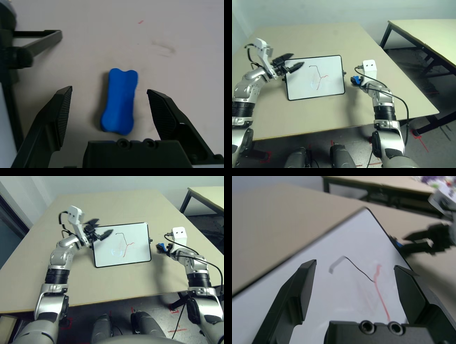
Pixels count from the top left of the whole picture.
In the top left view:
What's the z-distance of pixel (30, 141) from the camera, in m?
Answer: About 0.069 m.
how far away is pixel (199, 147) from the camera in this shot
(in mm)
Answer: 75 mm or so.
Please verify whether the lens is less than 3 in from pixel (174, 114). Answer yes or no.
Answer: No
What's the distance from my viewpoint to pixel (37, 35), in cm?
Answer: 17.5 cm, roughly.
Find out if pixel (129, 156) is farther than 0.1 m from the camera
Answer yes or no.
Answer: No
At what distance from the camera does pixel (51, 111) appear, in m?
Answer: About 0.089 m.
